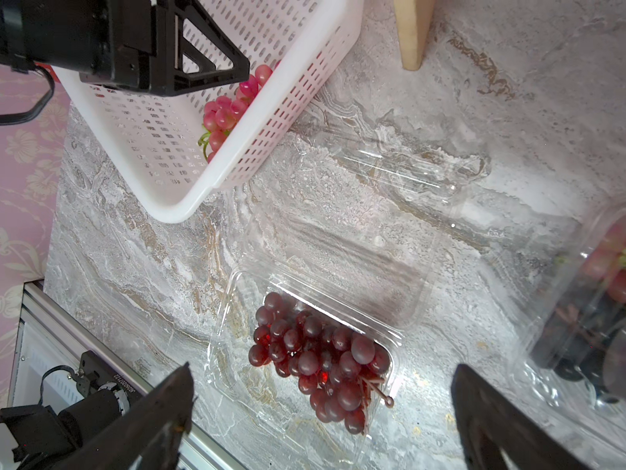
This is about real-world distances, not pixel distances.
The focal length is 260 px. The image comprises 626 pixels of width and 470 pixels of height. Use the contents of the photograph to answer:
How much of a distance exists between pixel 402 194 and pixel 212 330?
0.918 feet

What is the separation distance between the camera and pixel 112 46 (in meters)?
0.150

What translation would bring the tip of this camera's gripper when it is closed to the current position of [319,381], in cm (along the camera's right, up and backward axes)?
(0.4, -7.3, -14.3)

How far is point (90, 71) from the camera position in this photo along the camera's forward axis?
16.8cm

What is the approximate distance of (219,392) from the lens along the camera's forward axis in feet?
1.136

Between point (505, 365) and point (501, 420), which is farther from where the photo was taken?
point (505, 365)

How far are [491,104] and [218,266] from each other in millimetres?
323

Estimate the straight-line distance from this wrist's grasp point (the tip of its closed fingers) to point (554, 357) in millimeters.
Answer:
173

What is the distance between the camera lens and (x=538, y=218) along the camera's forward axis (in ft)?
0.681

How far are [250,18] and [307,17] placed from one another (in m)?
0.072

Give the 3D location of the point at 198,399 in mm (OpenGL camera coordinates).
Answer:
(-154, -206, -361)

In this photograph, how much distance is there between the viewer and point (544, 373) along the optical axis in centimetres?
21.3

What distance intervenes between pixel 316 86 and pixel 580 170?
0.225 metres

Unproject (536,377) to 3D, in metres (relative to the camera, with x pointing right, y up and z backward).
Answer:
(0.184, -0.109, -0.215)

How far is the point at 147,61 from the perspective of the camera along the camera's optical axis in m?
0.166

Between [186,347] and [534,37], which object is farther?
[186,347]

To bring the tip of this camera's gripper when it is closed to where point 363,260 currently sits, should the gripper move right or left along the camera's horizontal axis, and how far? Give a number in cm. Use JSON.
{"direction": "right", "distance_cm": 4.8}

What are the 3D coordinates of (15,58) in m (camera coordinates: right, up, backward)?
(-0.163, 0.090, -0.145)

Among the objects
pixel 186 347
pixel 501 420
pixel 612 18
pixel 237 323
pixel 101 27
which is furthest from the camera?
pixel 186 347

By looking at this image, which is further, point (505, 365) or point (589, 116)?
point (505, 365)

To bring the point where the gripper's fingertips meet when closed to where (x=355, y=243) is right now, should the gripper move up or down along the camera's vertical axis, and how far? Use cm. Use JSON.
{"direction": "up", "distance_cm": 4.1}

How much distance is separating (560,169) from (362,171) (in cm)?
15.6

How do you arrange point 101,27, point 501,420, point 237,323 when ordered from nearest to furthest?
1. point 501,420
2. point 101,27
3. point 237,323

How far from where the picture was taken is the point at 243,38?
0.294 metres

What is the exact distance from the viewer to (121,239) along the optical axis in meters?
0.405

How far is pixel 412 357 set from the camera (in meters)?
0.252

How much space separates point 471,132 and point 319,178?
14.2 centimetres
